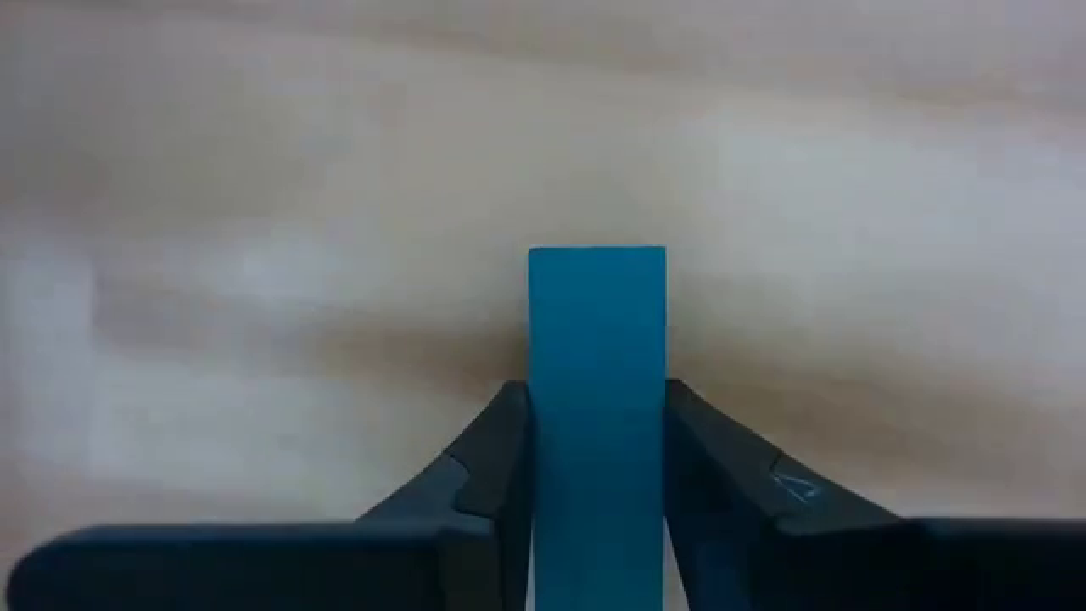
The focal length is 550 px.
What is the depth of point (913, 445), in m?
0.11
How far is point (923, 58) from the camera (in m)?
0.10
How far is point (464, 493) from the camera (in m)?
0.06
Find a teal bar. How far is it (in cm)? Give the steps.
Location: (596, 391)
Edges: (535, 428), (662, 428)
Size in the image = 662 − 535 = 127 px
Actual size ≈ 2.0 cm
Distance from the camera = focal length × actual size / size in the image = 550 × 2.0 / 127 = 8.7 cm
